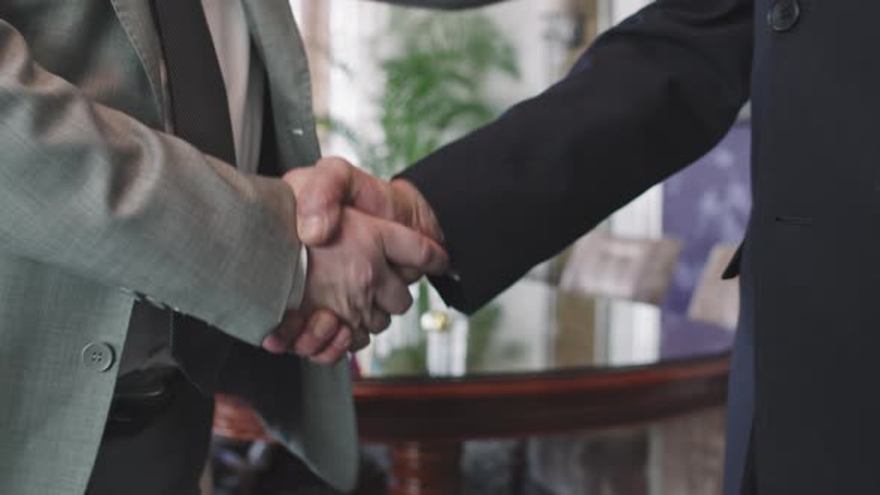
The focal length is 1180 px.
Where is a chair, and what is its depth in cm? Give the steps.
Position in the image: (621, 267)
Edges: (563, 269), (674, 266)
Span in pixels = √((674 − 563)² + (269 − 266)²) = 111 px
Real span ≈ 38.0 cm
Depth = focal length × real span ÷ span in pixels = 1180 × 38.0 ÷ 111 = 404.0 cm
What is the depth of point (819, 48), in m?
1.441
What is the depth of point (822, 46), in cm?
143.9
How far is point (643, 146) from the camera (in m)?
1.747
